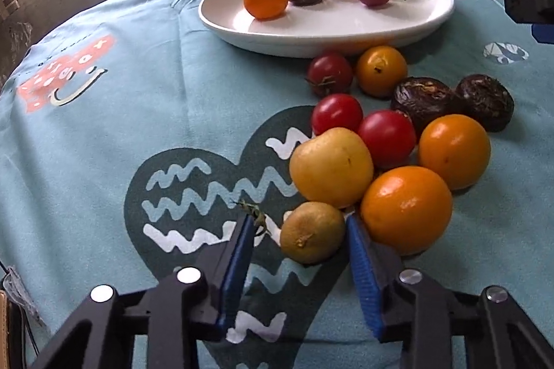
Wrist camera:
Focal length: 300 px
Prompt: Which way, leftward or rightward in the camera's view, must the yellow-green fruit at (312, 235) be slid to knock into the orange at (406, 209)?
(A) leftward (B) rightward
Response: (B)

Prompt: Suppose a hand passes sideways just in front of the lens, blocking the orange at (406, 209) earlier than the yellow-green fruit at (312, 235). From which side, left or right, did it enter?
(A) right (B) left
Response: (A)

